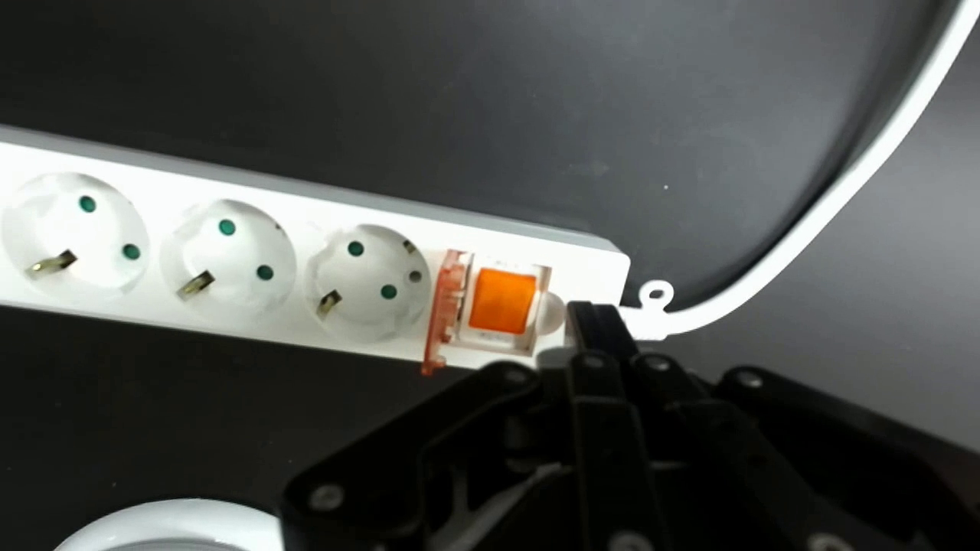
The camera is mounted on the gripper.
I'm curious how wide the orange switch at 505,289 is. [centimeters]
1.9 cm.
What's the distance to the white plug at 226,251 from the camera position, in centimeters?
18.7 cm.
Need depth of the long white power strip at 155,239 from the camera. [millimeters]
169 mm.
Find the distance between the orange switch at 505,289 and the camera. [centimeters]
18.6 cm.
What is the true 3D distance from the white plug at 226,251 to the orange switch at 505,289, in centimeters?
9.4 cm.
